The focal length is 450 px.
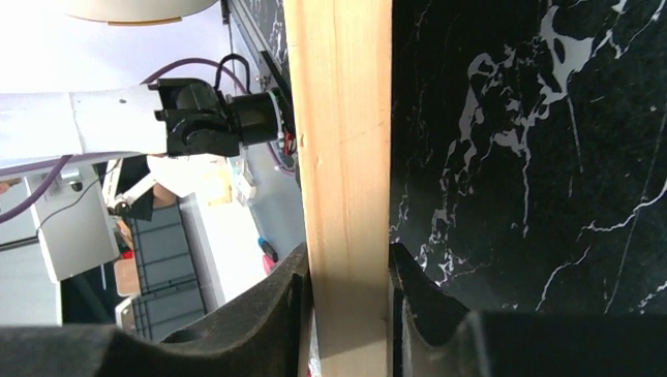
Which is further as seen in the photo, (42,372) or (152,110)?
(152,110)

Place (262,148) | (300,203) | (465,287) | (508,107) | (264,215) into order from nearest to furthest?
1. (508,107)
2. (465,287)
3. (300,203)
4. (262,148)
5. (264,215)

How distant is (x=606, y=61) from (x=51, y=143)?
486 millimetres

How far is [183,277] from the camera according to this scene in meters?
2.566

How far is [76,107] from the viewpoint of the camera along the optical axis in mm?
468

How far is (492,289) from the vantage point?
247 millimetres

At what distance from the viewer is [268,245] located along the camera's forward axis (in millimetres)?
962

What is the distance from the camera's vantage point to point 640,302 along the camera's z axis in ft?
0.520

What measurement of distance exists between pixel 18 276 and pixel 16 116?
10.067ft

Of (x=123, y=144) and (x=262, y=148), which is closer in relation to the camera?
(x=123, y=144)

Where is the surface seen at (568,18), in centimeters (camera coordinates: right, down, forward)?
(8.9, -6.4, 16.2)

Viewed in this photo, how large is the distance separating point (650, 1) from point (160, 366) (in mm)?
165

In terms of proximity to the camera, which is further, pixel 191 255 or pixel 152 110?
pixel 191 255

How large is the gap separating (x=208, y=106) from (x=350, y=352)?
433 mm

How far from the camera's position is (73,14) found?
1.697 feet

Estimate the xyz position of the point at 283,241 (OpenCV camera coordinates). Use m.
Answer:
(-0.086, 0.094, 0.805)

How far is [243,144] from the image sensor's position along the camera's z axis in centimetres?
55.4

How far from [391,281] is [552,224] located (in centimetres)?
10.8

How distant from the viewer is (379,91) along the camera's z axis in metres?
0.103

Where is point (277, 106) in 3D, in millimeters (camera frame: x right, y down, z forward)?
(-67, -99, 557)

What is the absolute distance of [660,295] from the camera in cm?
15.0

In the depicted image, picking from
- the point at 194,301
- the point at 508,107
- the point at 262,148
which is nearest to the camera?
the point at 508,107

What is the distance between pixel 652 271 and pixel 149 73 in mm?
826
